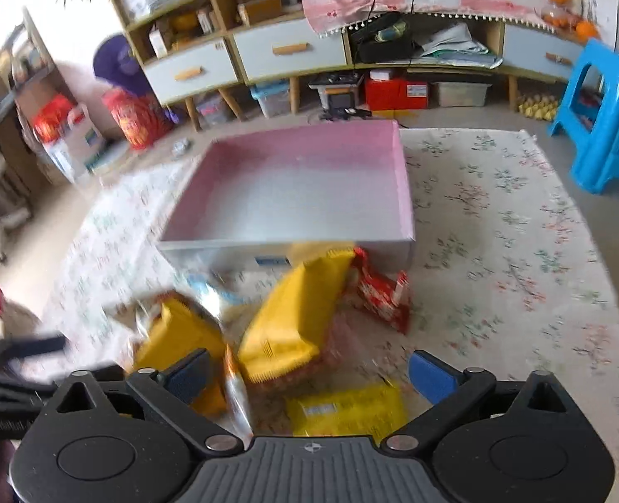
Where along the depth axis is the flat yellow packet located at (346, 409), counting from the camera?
approx. 192 mm

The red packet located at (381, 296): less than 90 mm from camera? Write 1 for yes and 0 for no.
0

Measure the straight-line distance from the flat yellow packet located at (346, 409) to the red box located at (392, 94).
approx. 1081 mm

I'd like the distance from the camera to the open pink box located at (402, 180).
approx. 304 mm

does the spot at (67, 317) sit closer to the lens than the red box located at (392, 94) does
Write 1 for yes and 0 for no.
1

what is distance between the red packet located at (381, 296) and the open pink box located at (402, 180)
approx. 136 mm

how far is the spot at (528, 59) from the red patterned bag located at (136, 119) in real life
approx. 1625 mm

